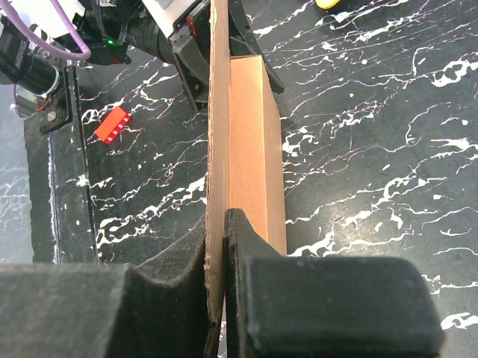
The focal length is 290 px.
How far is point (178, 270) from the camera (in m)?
0.072
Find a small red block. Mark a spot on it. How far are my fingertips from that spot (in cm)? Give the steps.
Where the fingertips would meet: pixel (223, 214), depth ≈ 14.9 cm
Small red block: pixel (118, 117), depth ≈ 46.9 cm
Ahead = object depth - fingertip depth = 46.9 - 14.9 = 32.0 cm
Right of the fingertips ≈ -18.6 cm
Down from the fingertips ≈ -12.0 cm
Distance = √(ahead² + right² + down²) = √(32.0² + (-18.6)² + (-12.0)²) = 38.9 cm
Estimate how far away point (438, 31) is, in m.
0.354
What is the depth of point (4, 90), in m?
0.610
